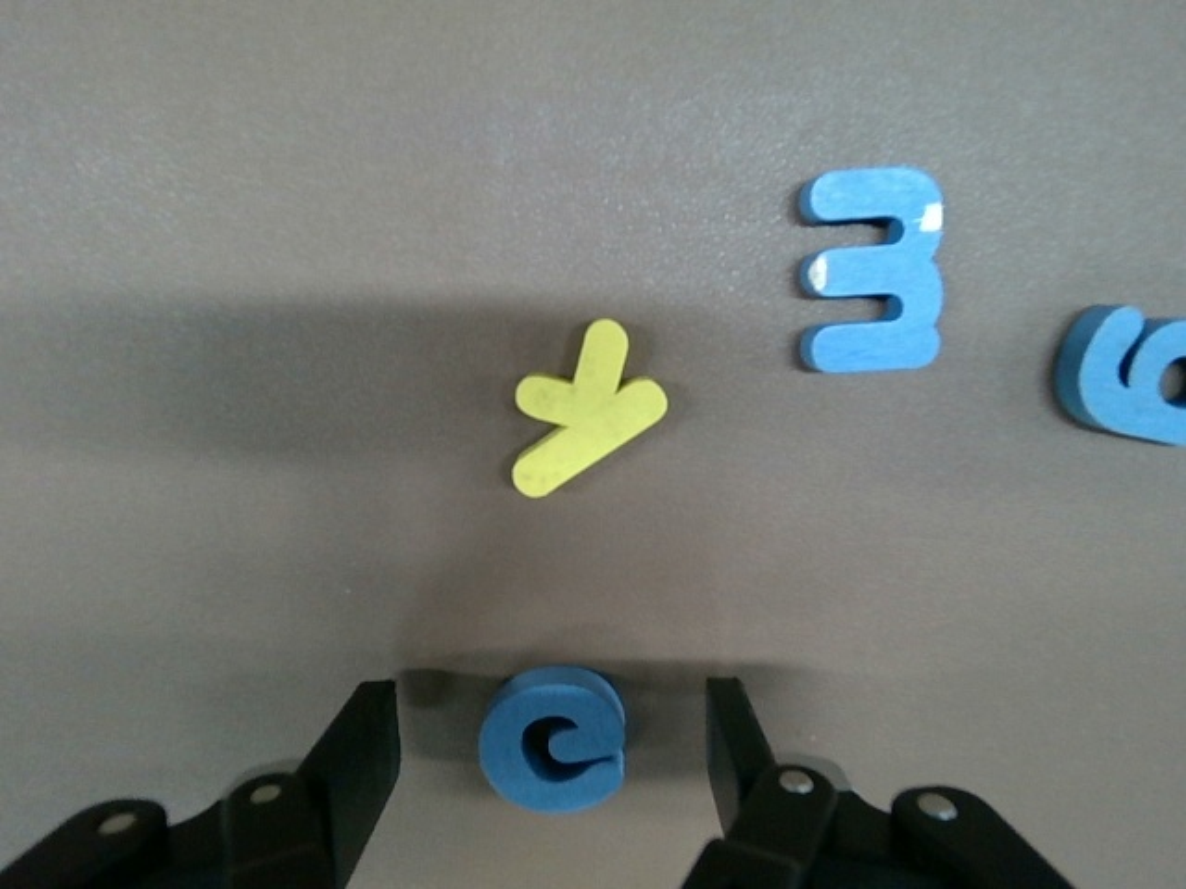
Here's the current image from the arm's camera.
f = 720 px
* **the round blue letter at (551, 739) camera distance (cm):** 15.0
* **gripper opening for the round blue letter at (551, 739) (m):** 0.031
